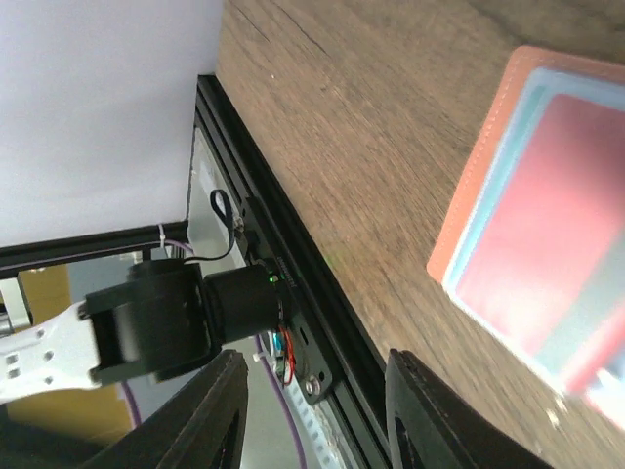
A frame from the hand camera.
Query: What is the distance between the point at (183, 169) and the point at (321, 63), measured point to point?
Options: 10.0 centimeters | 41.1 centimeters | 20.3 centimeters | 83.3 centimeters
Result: 41.1 centimeters
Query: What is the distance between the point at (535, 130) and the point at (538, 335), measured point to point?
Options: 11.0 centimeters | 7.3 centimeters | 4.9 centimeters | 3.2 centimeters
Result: 7.3 centimeters
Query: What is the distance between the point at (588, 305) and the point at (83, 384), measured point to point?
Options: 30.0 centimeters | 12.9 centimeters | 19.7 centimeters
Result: 30.0 centimeters
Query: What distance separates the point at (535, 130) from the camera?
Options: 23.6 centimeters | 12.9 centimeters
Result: 12.9 centimeters
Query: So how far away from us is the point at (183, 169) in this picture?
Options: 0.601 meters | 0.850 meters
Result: 0.601 meters
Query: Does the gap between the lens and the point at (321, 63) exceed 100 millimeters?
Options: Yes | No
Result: Yes
